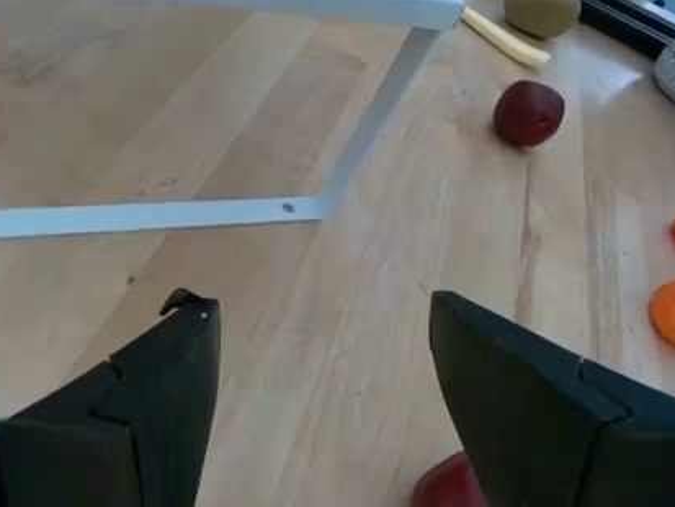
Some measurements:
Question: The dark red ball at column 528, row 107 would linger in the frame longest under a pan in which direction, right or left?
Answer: Right

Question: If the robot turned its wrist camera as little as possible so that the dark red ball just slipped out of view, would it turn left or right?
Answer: Left

